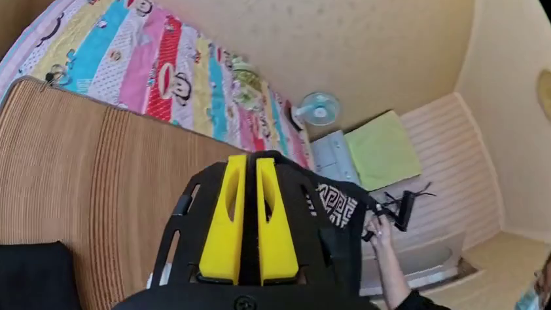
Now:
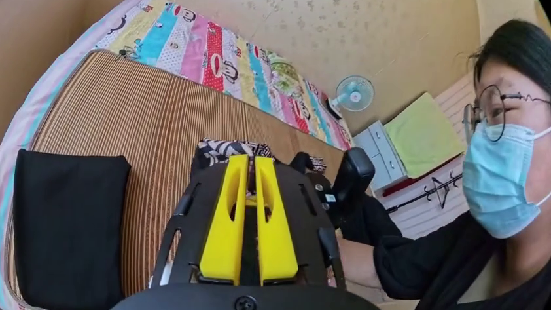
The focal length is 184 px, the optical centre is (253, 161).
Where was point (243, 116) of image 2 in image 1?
[191, 152]
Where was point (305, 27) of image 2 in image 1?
[279, 33]
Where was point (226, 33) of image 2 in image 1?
[187, 31]
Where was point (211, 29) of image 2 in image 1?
[168, 25]
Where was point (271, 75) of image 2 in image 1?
[232, 86]
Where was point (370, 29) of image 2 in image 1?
[349, 44]
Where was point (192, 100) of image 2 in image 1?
[131, 140]
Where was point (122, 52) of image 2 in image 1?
[48, 77]
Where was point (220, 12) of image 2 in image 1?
[181, 6]
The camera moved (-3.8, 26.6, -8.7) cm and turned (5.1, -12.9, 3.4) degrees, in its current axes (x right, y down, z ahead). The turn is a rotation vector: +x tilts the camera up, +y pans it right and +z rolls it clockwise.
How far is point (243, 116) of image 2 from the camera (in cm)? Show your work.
Same point in image 1: (191, 152)
Lens distortion: small
Corrected for the turn = (191, 152) rotated by (-5.1, 12.9, -3.4) degrees = (235, 171)
Disparity in y = 171 - 116 = 55 px
Pixels from centre = 171 - 161 = 10 px
Depth = (focal length * move down - pixels from centre * move ahead) / disparity = (184 * 26.6 - 10 * (-8.7)) / 55 = (4894.4 - (-87)) / 55 = 4981.4 / 55 = 90.6 cm
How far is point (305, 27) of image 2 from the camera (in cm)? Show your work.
Same point in image 1: (279, 33)
Lens distortion: too large to triangulate
Depth by eye: about 130.5 cm
